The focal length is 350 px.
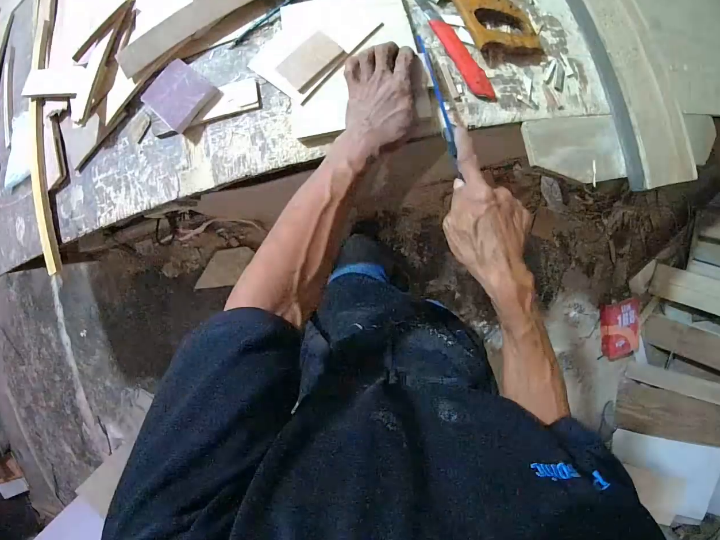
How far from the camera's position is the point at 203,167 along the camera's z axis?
0.44m

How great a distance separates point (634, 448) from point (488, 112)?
172.7cm

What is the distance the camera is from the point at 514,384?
0.32m

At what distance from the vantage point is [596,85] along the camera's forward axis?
0.41 metres

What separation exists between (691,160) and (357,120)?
568 mm

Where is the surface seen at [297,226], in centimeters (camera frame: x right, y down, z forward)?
(-5.6, -3.9, 31.1)

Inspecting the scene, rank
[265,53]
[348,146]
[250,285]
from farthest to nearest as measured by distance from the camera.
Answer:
[265,53], [348,146], [250,285]

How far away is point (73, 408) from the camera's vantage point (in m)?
1.61

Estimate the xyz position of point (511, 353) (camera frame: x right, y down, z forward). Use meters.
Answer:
(0.148, 0.083, 0.318)

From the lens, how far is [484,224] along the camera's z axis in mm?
308

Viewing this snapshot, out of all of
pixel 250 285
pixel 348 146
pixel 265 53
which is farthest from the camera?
pixel 265 53

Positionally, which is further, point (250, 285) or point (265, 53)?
point (265, 53)

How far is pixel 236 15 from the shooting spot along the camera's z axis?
0.40 m

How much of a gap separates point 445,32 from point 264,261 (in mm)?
384

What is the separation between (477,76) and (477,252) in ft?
0.87

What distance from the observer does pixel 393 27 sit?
39.1cm

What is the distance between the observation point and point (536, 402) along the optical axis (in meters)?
0.31

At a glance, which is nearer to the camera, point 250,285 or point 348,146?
point 250,285

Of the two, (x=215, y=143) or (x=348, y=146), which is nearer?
(x=348, y=146)

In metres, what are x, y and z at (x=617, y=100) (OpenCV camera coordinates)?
(0.399, -0.261, 0.392)

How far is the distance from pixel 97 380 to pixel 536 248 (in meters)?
2.34

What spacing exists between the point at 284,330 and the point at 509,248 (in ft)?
0.70

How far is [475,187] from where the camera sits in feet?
1.04
